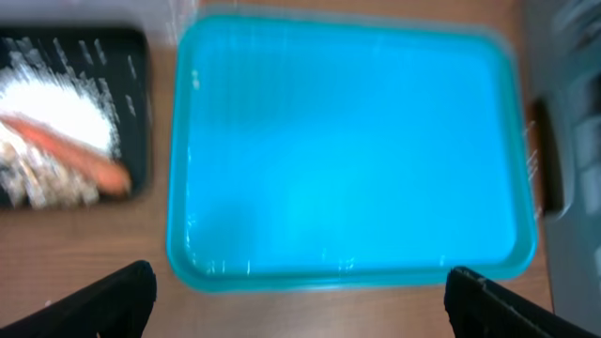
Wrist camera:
**Estimate how far the carrot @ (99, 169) sits to the left or right of the gripper tips. Report lengths in cm.**
left: 19.0 centimeters

**So how far away from us is the carrot in this picture (cm)?**
28.5 centimeters

